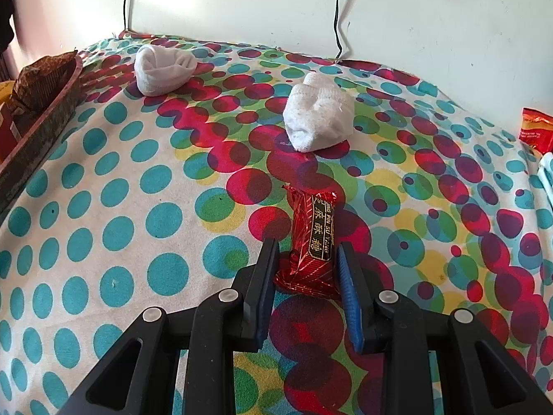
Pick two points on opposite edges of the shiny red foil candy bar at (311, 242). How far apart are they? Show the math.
Physical size: about 5.0 cm
Opposite edges: (306, 294), (317, 192)
Size in pixels = sqrt((317 - 306)^2 + (294 - 192)^2) = 103 px
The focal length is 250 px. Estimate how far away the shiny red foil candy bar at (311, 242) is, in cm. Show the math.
Depth = focal length * physical size / size in pixels = 250 * 5.0 / 103 = 12.1 cm
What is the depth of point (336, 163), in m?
0.175
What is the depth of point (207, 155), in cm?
16.8
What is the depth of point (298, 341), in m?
0.101
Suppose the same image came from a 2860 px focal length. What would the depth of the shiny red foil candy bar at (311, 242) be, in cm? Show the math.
Depth = focal length * physical size / size in pixels = 2860 * 5.0 / 103 = 138.8 cm
